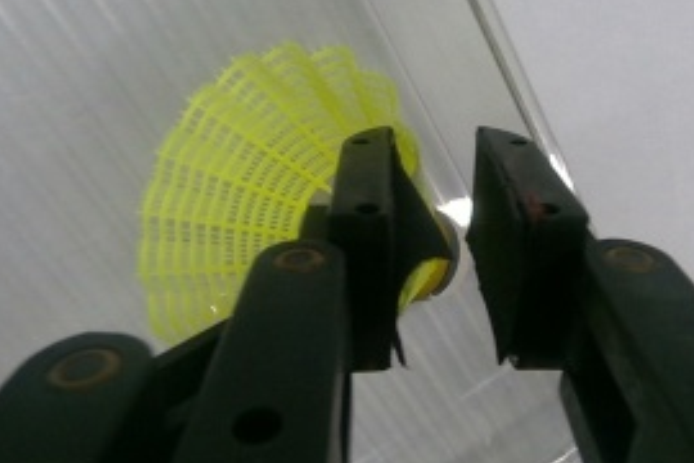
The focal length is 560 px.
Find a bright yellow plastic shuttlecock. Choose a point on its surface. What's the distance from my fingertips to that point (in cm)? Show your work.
Where the fingertips would meet: at (431, 187), depth ≈ 10.8 cm
Bright yellow plastic shuttlecock: at (248, 194), depth ≈ 13.0 cm
Forward = object depth - fingertip depth = 13.0 - 10.8 = 2.2 cm
Right of the fingertips ≈ -4.2 cm
Down from the fingertips ≈ 0.1 cm
Distance = √(forward² + right² + down²) = √(2.2² + (-4.2)² + 0.1²) = 4.7 cm
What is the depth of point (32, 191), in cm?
14.5
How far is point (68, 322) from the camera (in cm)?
15.5
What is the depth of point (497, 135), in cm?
11.3
